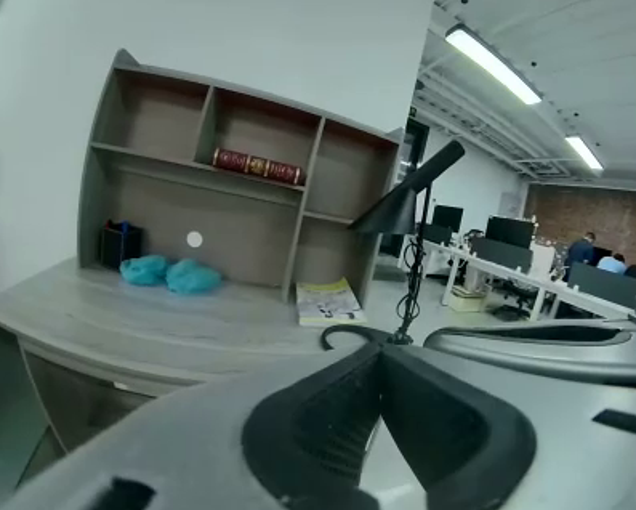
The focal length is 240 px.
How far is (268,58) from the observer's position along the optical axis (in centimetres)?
65.7

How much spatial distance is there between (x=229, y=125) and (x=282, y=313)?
0.57 m

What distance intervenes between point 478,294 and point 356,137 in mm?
2859

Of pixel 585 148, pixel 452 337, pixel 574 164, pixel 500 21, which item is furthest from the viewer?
pixel 574 164

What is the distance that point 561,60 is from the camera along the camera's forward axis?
3.438ft

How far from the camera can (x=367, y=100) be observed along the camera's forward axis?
29.33 inches

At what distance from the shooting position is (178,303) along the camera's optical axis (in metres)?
0.59

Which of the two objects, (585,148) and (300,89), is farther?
(585,148)

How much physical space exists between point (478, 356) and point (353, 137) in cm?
77.0

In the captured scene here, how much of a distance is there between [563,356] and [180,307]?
0.68m

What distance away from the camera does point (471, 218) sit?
368.0cm

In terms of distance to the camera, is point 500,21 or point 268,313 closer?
point 268,313

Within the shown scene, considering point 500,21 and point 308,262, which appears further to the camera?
point 500,21

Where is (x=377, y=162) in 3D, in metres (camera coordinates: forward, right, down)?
(0.792, 0.200, -0.325)

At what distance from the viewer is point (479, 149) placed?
3.35m

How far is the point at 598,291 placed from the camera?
1121 mm

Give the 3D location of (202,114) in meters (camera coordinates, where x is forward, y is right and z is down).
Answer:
(0.550, -0.307, -0.340)

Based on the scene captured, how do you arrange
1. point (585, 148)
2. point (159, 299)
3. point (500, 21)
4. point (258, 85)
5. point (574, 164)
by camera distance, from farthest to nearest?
1. point (574, 164)
2. point (585, 148)
3. point (500, 21)
4. point (258, 85)
5. point (159, 299)

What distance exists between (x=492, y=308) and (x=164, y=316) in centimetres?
366.2

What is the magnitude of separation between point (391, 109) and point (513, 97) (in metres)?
2.70

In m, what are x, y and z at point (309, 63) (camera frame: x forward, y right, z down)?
(0.681, -0.058, -0.636)

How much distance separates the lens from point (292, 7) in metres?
0.61

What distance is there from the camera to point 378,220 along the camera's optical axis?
48.5 centimetres
